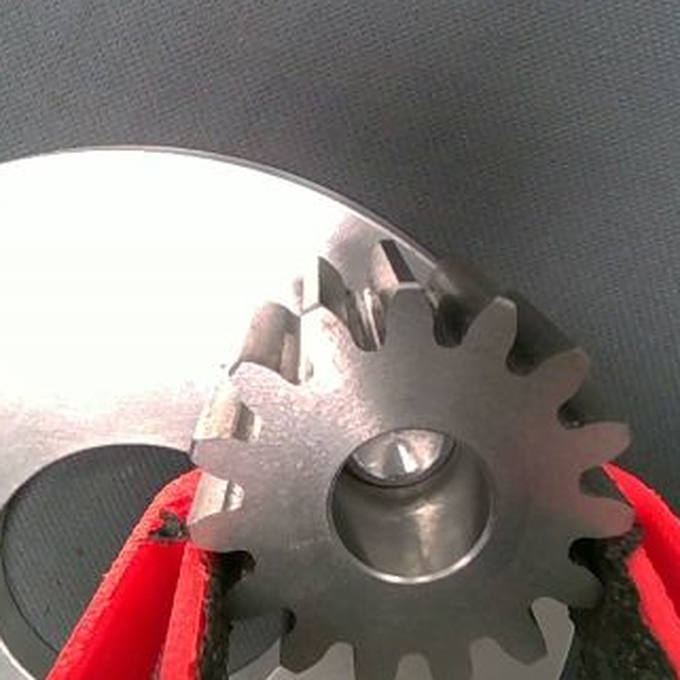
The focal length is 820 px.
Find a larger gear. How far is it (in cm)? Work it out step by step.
Pixel: (363, 509)
Opposite edges: (326, 651), (511, 296)
Apparent size = √((511 - 326)² + (651 - 296)²) = 400 px
Physical size ≈ 3.8 cm
Distance from the camera = focal length · physical size / apparent size = 820 · 3.8 / 400 = 7.8 cm
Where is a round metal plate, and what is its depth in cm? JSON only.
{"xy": [43, 310], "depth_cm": 11.7}
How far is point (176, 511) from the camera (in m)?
0.083
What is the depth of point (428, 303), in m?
0.070
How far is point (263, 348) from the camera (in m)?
0.075
